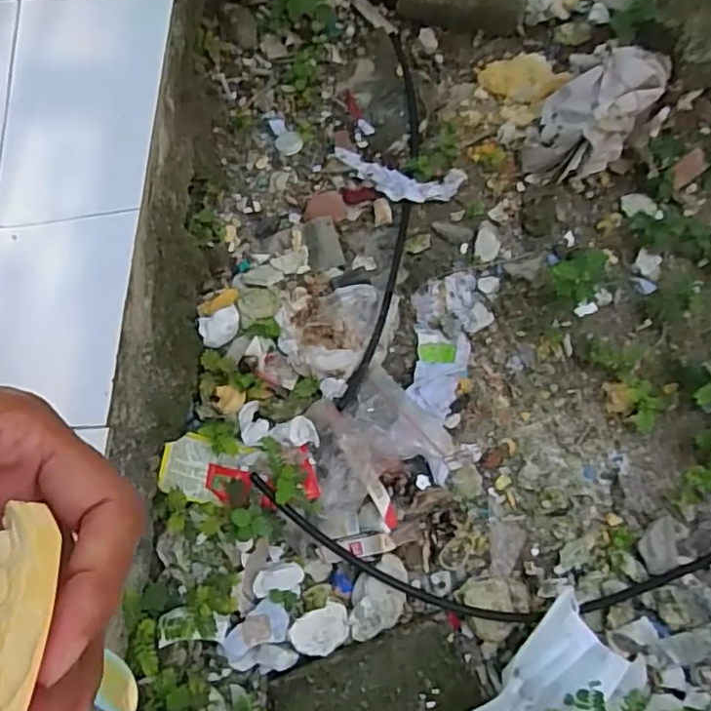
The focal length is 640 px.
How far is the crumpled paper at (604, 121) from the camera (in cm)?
68.8
